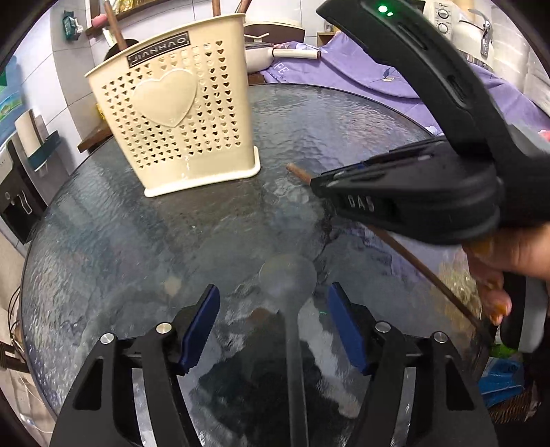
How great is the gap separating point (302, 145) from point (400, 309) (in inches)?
8.21

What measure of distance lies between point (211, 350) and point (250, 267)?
63 millimetres

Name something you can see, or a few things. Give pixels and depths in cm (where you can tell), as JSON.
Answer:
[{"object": "water dispenser", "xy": [17, 165]}, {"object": "translucent spoon", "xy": [288, 279], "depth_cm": 13.6}, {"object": "round glass table", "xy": [120, 240]}, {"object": "cream perforated utensil holder", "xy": [179, 110], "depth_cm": 13.9}]

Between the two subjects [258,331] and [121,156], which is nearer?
[258,331]

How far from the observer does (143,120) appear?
138 millimetres

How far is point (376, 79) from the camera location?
553 millimetres

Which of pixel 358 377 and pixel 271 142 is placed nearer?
pixel 358 377

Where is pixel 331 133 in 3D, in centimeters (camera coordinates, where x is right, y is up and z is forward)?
(7.9, 13.6, 26.4)

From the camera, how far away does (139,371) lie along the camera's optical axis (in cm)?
9.7

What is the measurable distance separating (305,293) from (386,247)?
0.07 m

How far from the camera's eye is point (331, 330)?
11.2cm

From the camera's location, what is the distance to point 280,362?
0.338 feet

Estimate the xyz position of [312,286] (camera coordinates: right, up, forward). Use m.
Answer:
(0.025, -0.035, 0.131)

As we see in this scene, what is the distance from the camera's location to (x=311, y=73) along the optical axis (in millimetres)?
611

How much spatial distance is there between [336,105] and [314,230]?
321mm

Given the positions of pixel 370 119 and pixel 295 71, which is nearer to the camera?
pixel 370 119

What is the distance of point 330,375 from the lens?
0.10m

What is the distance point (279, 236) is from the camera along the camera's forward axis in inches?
6.27
